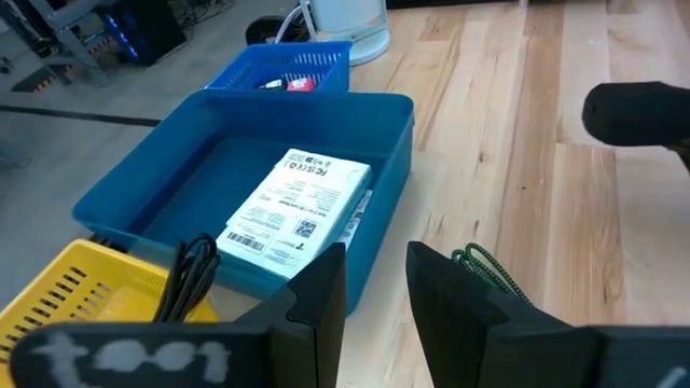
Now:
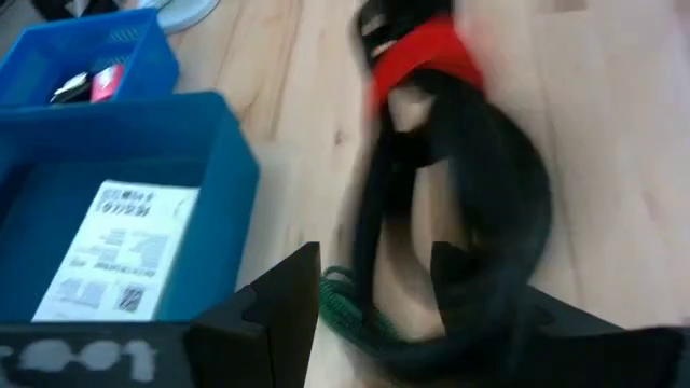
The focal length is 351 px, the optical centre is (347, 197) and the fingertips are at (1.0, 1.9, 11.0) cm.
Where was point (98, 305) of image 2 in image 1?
[279, 228]
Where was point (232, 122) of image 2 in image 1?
[412, 120]
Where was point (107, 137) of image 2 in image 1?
[296, 121]
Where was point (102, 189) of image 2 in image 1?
[290, 153]
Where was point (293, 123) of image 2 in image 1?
[441, 142]
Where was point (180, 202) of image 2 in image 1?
[353, 170]
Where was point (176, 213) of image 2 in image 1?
[349, 178]
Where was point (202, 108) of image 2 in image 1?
[388, 107]
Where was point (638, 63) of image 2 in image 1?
out of view
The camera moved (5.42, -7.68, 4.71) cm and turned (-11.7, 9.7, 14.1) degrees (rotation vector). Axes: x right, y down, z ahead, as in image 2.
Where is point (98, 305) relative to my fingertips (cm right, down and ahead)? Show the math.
In image 1: (279, 228)
Lens distortion: small
Corrected for the turn = (279, 228) rotated by (11.7, -9.7, -14.1) degrees = (217, 180)
Parallax in y = 180 - 305 = -125 px
Pixels from centre = 180 - 197 = -17 px
Depth = (focal length * move down - pixels from centre * move ahead) / parallax = (351 * (-7.68) - (-17) * 4.71) / (-125) = (-2695.68 - (-80.07)) / (-125) = -2615.61 / (-125) = 20.9 cm
Right of the camera ≈ -15.0 cm
Down from the camera ≈ 6.6 cm
From the fingertips = (right, down, depth) - fingertips = (-15.0, 6.6, 20.9) - (1.0, 1.9, 11.0) = (-16.0, 4.7, 9.9) cm
Between the fingers? no
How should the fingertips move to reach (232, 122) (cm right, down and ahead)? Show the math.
In image 1: (412, 120)
Lens distortion: small
Corrected for the turn = (412, 120) rotated by (11.7, -9.7, -14.1) degrees = (324, 35)
Parallax in x = 324 - 232 = 92 px
Pixels from centre = 324 - 347 = -23 px
Depth = (focal length * move right - pixels from centre * move ahead) / parallax = (351 * 5.42 - (-23) * 4.71) / 92 = (1902.42 - (-108.33)) / 92 = 2010.75 / 92 = 21.9 cm
Right of the camera = (x - centre x) * depth / focal length = (232 - 347) * 21.9 / 351 = -7.2 cm
Down from the camera = (y - centre y) * depth / focal length = (122 - 197) * 21.9 / 351 = -4.7 cm
From the fingertips = (right, down, depth) - fingertips = (-7.2, -4.7, 21.9) - (1.0, 1.9, 11.0) = (-8.2, -6.6, 10.9) cm
Between the fingers? no
